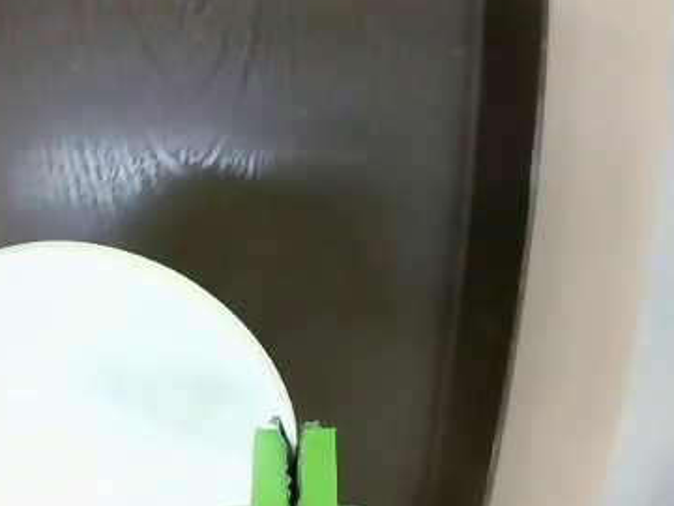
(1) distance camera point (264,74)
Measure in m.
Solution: I'd estimate 0.259 metres.
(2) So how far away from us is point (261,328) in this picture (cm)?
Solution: It's 28.1 centimetres away.
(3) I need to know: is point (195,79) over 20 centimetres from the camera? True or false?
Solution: True
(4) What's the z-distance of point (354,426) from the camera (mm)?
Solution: It's roughly 294 millimetres from the lens.
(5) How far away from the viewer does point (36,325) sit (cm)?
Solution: Its depth is about 15.8 centimetres.
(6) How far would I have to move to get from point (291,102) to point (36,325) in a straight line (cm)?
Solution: roughly 14.2 centimetres
